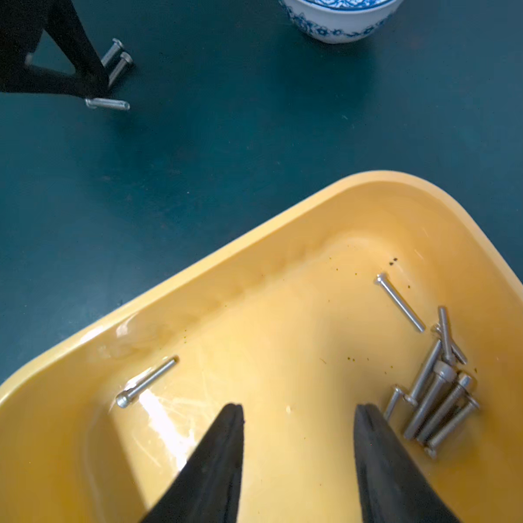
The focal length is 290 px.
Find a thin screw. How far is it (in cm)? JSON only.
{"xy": [463, 387], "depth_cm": 18.4}
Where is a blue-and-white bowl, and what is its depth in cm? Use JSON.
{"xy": [335, 20], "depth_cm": 21.0}
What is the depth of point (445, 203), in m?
0.150
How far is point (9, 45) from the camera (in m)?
0.128
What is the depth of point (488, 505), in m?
0.143
